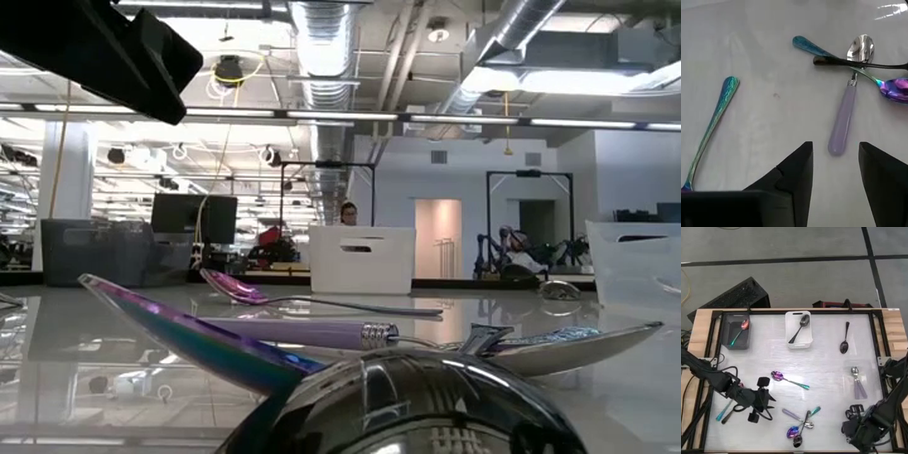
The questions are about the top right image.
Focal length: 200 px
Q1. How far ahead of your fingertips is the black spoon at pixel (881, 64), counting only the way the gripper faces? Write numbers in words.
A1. nineteen centimetres

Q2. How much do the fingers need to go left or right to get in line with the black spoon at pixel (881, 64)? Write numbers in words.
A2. eight centimetres to the right

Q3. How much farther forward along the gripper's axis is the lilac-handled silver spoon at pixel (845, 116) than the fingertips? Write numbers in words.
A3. fourteen centimetres

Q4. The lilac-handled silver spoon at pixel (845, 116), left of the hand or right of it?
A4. right

